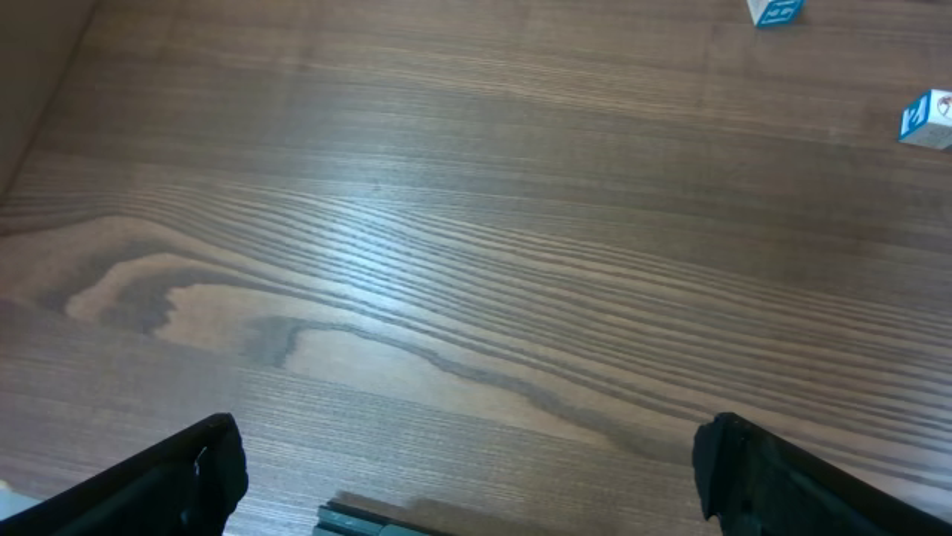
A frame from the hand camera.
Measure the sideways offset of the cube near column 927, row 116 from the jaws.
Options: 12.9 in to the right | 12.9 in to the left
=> 12.9 in to the right
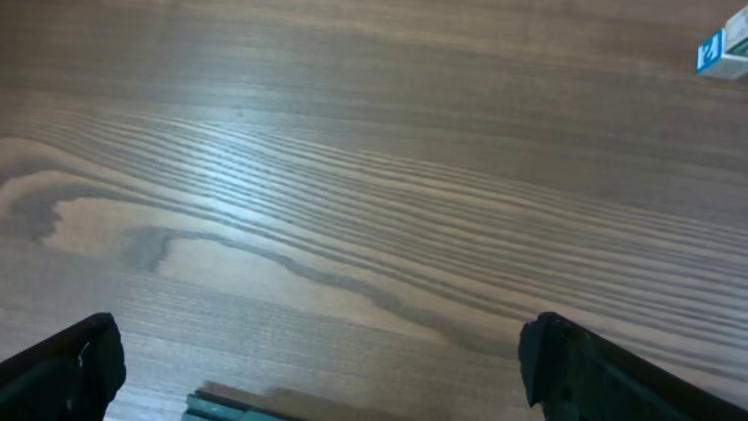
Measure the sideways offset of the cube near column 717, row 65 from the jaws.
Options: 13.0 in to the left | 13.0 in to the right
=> 13.0 in to the right
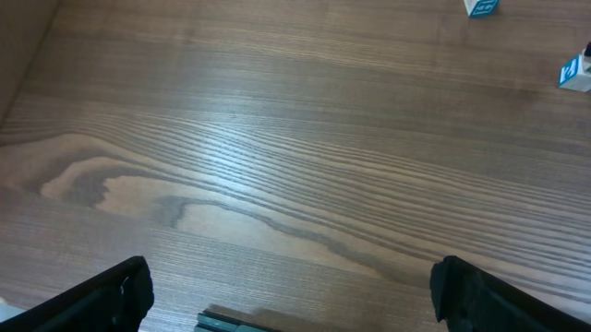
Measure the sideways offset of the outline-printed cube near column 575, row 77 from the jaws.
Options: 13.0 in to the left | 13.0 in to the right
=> 13.0 in to the right
